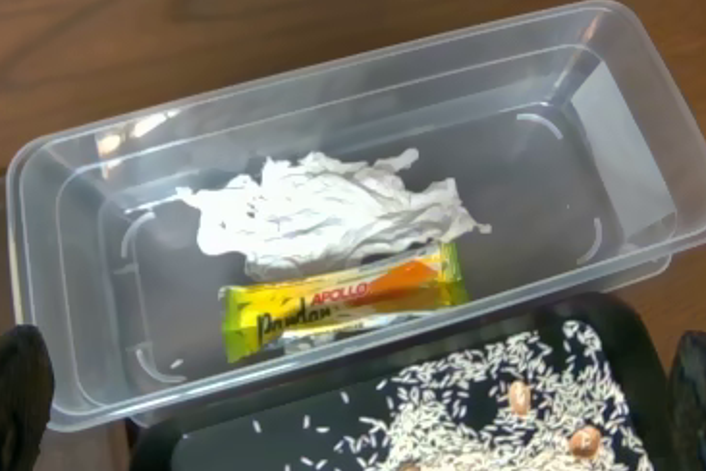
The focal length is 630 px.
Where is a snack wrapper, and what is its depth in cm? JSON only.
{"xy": [409, 284], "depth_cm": 35.3}
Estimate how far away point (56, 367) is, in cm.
26.4
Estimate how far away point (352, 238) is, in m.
0.361
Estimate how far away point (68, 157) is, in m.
0.305
